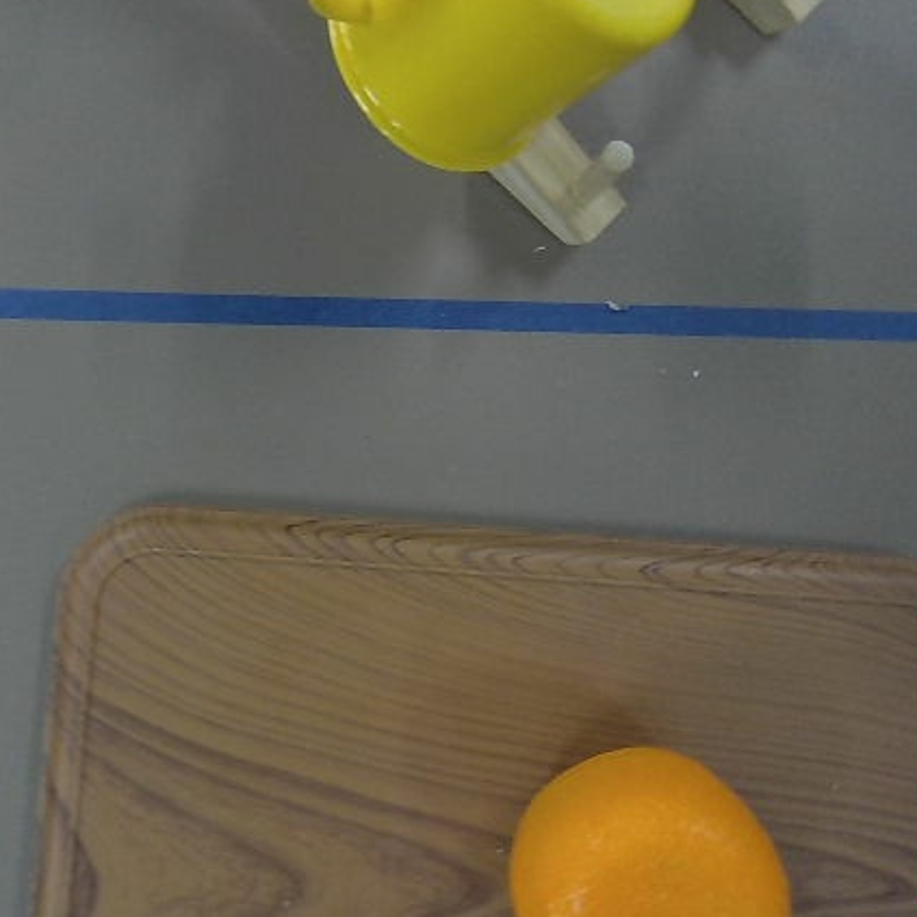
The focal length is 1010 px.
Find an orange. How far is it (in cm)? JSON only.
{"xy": [649, 848], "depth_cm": 27.6}
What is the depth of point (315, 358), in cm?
33.8
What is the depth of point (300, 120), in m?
0.340
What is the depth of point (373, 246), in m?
0.340
